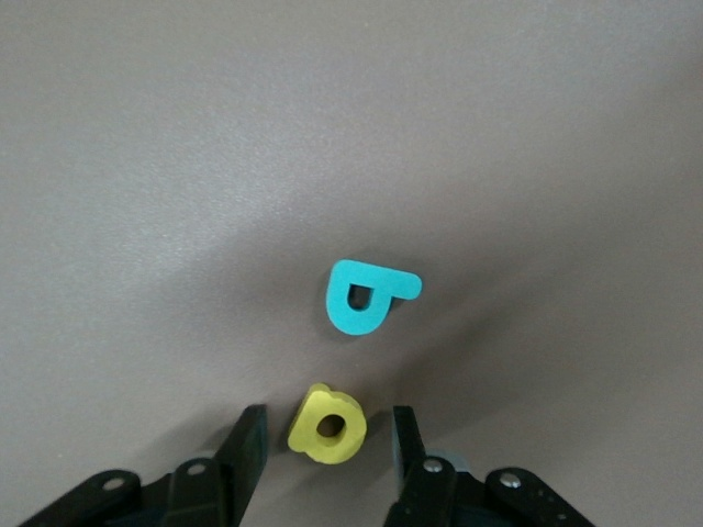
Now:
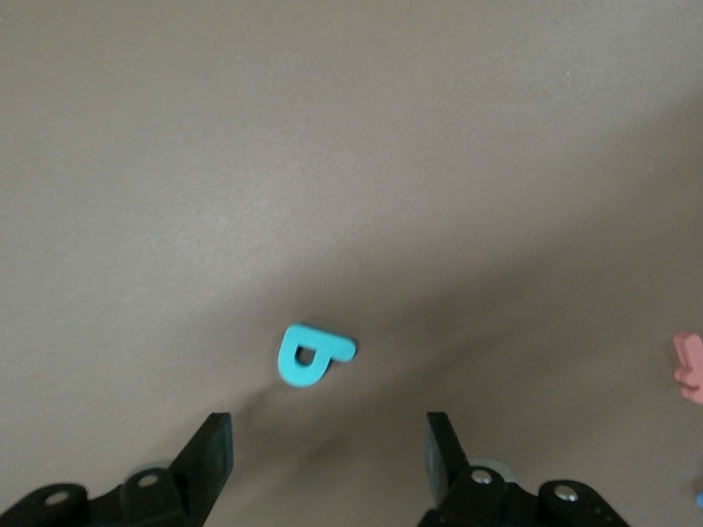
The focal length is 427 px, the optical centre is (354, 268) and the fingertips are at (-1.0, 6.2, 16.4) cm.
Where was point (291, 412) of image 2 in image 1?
[347, 367]
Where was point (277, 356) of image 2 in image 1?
[325, 299]
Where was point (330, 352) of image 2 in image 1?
[390, 291]
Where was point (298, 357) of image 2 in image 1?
[351, 299]
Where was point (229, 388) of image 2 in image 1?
[267, 345]
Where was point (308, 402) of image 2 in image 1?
[366, 353]
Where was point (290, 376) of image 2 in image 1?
[343, 322]
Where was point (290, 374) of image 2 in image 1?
[342, 320]
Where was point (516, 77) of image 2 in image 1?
out of view
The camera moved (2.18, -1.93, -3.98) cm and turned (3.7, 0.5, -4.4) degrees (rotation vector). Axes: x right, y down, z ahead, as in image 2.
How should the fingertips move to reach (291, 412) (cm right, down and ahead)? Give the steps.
In image 1: (347, 367)
Lens distortion: small
Without the rotation = (347, 367) rotated by (-3.7, -0.5, 4.4) degrees = (334, 396)
Disparity in x = 334 - 291 = 43 px
Pixels from centre = 334 - 354 = -20 px
Depth = (focal length × move right - pixels from centre × move ahead) / disparity = (427 × 2.18 - (-20) × (-3.98)) / 43 = (930.86 - 79.6) / 43 = 851.26 / 43 = 19.8 cm
Right of the camera = (x - centre x) × depth / focal length = (291 - 354) × 19.8 / 427 = -2.9 cm
Down from the camera = (y - centre y) × depth / focal length = (412 - 268) × 19.8 / 427 = 6.7 cm
Offset = (right, down, depth) - fingertips = (-2.9, 6.7, 19.8) - (-1.0, 6.2, 16.4) = (-1.9, 0.5, 3.4) cm
Is that point where the fingertips would close? no
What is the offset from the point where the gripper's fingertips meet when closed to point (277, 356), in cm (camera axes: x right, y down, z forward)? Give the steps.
In image 1: (325, 299)
Lens distortion: small
Without the rotation = (325, 299) rotated by (-3.7, -0.5, 4.4) degrees = (318, 324)
Disparity in x = 318 - 277 = 41 px
Pixels from centre = 318 - 354 = -36 px
Depth = (focal length × move right - pixels from centre × move ahead) / disparity = (427 × 2.18 - (-36) × (-3.98)) / 41 = (930.86 - 143.28) / 41 = 787.58 / 41 = 19.2 cm
Right of the camera = (x - centre x) × depth / focal length = (277 - 354) × 19.2 / 427 = -3.5 cm
Down from the camera = (y - centre y) × depth / focal length = (356 - 268) × 19.2 / 427 = 4.0 cm
Offset = (right, down, depth) - fingertips = (-3.5, 4.0, 19.2) - (-1.0, 6.2, 16.4) = (-2.5, -2.2, 2.8) cm
Is that point where the fingertips would close? no
